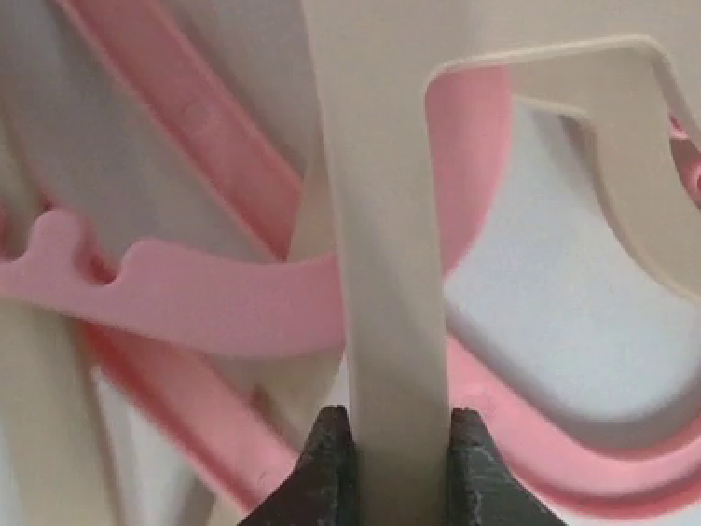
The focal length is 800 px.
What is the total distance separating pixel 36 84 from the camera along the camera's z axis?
16.2cm

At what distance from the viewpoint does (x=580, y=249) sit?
0.172 m

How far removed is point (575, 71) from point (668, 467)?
0.303 ft

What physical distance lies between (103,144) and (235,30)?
0.034 meters

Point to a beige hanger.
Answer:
(384, 217)

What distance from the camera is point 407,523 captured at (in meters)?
0.118

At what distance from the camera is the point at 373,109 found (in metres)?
0.114

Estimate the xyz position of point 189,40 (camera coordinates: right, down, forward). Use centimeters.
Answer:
(-3.1, -4.3, 16.3)

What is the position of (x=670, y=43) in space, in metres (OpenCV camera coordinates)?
(0.047, -0.032, 0.116)

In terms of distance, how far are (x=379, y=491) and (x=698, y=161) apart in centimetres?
9.0

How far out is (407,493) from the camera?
0.385 feet

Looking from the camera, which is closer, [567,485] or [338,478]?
[338,478]

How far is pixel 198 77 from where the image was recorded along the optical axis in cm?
16.1

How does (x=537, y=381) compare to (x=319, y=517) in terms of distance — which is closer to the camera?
(x=319, y=517)

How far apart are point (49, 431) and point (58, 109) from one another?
62 millimetres

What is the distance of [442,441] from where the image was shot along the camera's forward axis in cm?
11.7

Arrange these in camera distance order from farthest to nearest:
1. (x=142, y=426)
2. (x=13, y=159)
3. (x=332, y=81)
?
(x=142, y=426), (x=13, y=159), (x=332, y=81)

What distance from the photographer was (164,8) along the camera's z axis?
15.7 cm
